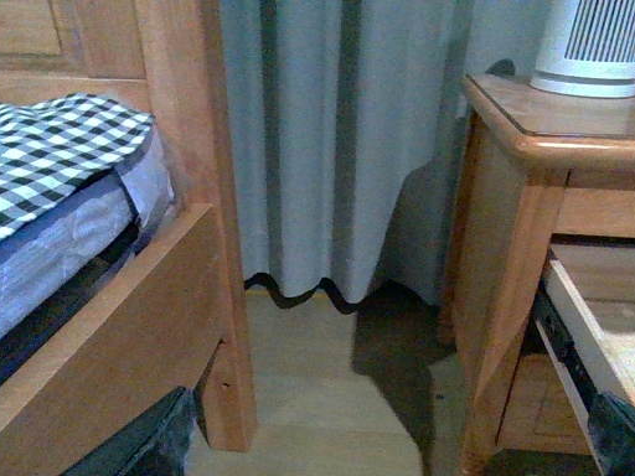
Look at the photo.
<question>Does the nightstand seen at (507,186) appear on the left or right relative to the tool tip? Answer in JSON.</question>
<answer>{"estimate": "right"}</answer>
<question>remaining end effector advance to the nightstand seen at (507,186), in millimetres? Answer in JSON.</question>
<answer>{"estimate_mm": 407}</answer>
